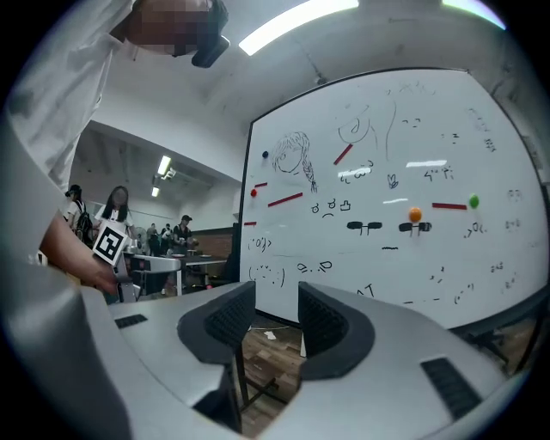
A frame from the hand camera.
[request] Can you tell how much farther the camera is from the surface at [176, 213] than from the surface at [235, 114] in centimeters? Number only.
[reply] 226.7
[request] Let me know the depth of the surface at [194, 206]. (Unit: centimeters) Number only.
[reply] 353.5
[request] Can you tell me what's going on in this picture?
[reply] A wide-angle view past dark gripper jaws shows a whiteboard covered in doodles and magnets, with a person in a white top close by on the left and other people further back in the room.
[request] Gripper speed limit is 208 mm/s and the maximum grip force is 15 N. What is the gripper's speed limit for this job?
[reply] The gripper's speed limit is 208 mm/s.
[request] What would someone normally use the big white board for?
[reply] It is normally used for writing and drawing on with erasable markers.
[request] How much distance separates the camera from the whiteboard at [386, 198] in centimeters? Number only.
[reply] 24.1
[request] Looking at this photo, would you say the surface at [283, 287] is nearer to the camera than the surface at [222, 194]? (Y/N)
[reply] Y
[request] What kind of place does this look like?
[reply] It looks like an indoor classroom or workshop with a wooden-looking floor, tables and several people in the background.
